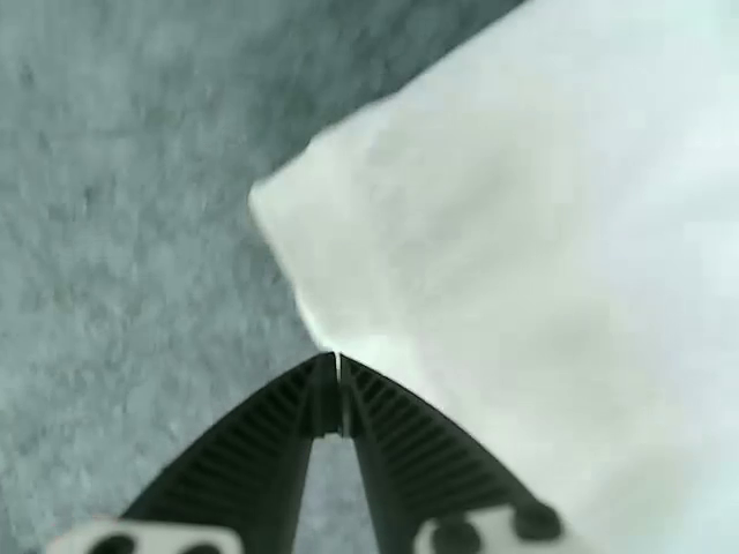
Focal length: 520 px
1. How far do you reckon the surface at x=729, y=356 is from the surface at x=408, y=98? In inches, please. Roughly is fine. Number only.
5
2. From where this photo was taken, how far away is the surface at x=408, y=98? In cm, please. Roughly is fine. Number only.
14
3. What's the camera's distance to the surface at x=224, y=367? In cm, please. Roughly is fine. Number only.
16
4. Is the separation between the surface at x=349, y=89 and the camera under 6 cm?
No
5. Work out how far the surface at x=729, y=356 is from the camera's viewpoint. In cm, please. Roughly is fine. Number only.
15
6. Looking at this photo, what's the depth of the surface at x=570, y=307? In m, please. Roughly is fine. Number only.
0.15
